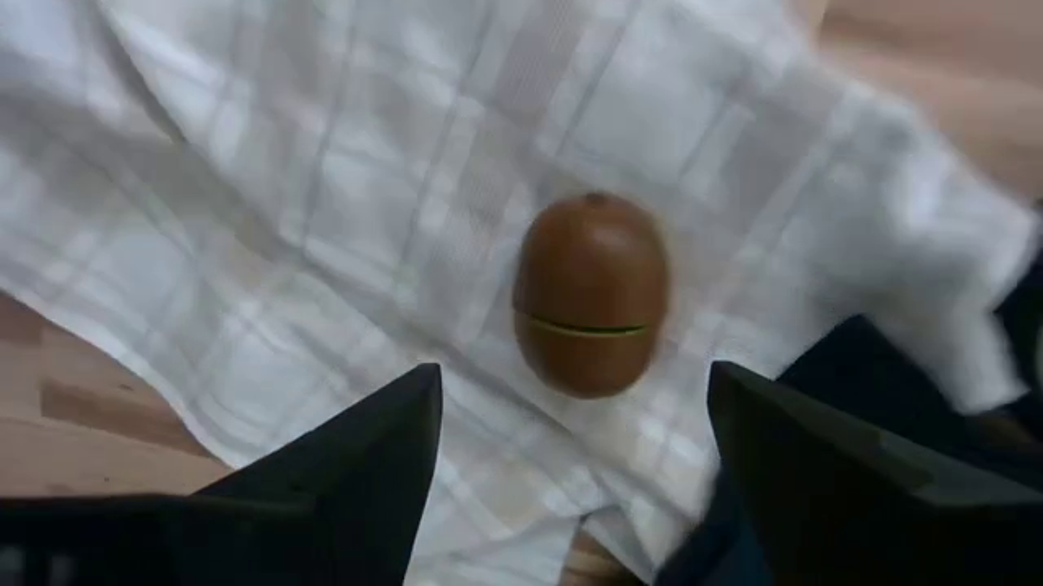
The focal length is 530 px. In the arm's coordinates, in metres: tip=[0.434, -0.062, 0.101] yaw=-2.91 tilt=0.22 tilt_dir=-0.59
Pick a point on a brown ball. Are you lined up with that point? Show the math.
Brown ball: pixel (592, 284)
Where the gripper would land: (591, 325)
Offset right in the image ≈ 0.000 m
Offset up in the image ≈ 0.012 m
Image right, in the arm's axes = (cos(yaw), sin(yaw)) = (cos(-2.91), sin(-2.91)) = (-0.973, -0.230)
Image up, in the arm's axes = (-sin(yaw), cos(yaw)) = (0.230, -0.973)
Move = offset right · image right + offset up · image up = 0.000 · (-0.973, -0.230) + 0.012 · (0.230, -0.973) = (0.003, -0.012) m
Goal = tip + move = (0.434, -0.062) + (0.003, -0.012) = (0.437, -0.074) m
Length of the move = √(0.003² + (-0.012)²) = 0.012 m
Lined up (within 0.02 m)? 0.012 < 0.02, so yes
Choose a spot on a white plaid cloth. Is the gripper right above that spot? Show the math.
White plaid cloth: pixel (287, 163)
Where the gripper would land: (591, 325)
Offset right in the image ≈ -0.111 m
Offset up in the image ≈ 0.049 m
Image right, in the arm's axes = (cos(yaw), sin(yaw)) = (cos(-2.91), sin(-2.91)) = (-0.973, -0.230)
Image up, in the arm's axes = (-sin(yaw), cos(yaw)) = (0.230, -0.973)
Move = offset right · image right + offset up · image up = -0.111 · (-0.973, -0.230) + 0.049 · (0.230, -0.973) = (0.119, -0.022) m
Goal = tip + move = (0.434, -0.062) + (0.119, -0.022) = (0.553, -0.084) m
Length of the move = √(0.119² + (-0.022)²) = 0.121 m
Lined up (within 0.02 m)? 0.121 ≥ 0.02, so no
